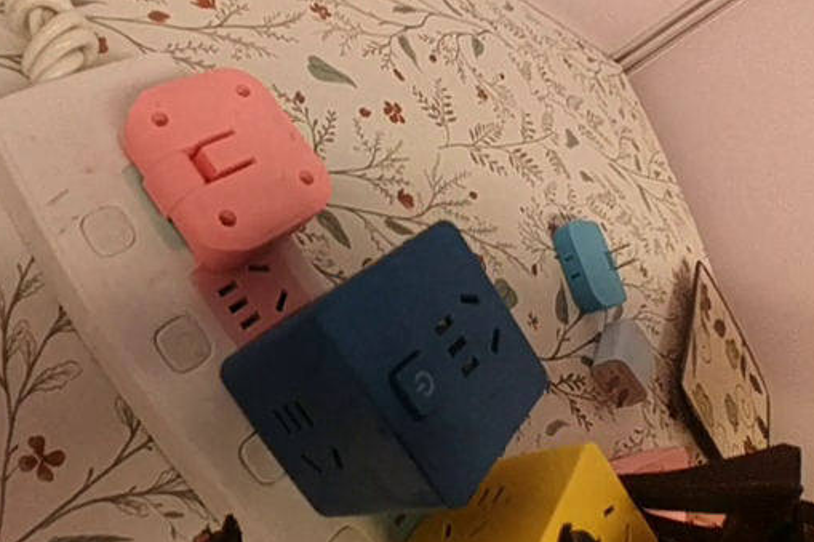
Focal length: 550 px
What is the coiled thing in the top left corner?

It is a white electrical cord.

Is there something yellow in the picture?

Yes, near the bottom

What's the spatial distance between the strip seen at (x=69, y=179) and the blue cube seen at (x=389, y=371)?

I get 11.3 cm.

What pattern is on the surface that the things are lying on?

Leafy sprigs and small flowers

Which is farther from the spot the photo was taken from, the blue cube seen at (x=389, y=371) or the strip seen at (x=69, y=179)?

It would be the strip.

